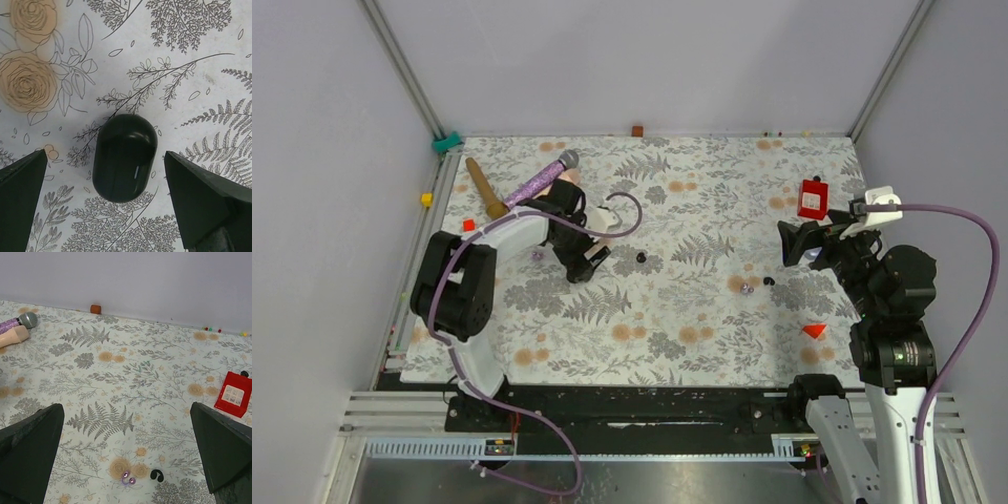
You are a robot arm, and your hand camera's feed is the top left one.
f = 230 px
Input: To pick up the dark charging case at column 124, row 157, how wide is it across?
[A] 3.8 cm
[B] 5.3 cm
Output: [A]
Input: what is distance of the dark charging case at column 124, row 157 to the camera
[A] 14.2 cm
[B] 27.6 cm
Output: [A]
